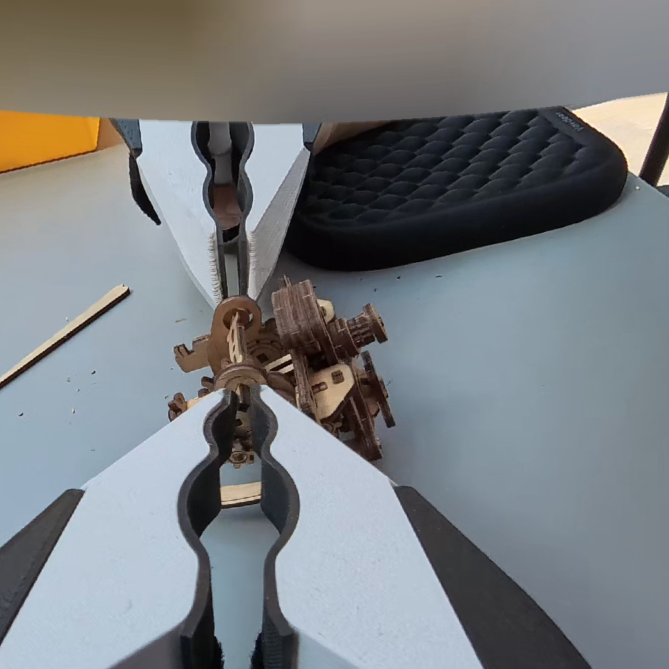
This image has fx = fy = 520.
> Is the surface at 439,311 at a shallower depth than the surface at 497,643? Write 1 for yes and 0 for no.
0
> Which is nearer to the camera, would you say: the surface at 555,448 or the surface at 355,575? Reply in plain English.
Should be the surface at 355,575.
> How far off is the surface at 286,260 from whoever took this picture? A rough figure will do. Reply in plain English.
30 cm or so.
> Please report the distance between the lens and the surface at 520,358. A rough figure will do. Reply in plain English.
That's 24 cm.
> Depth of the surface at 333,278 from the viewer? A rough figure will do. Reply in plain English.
28 cm or so.
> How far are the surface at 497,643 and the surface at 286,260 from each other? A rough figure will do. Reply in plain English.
About 25 cm apart.
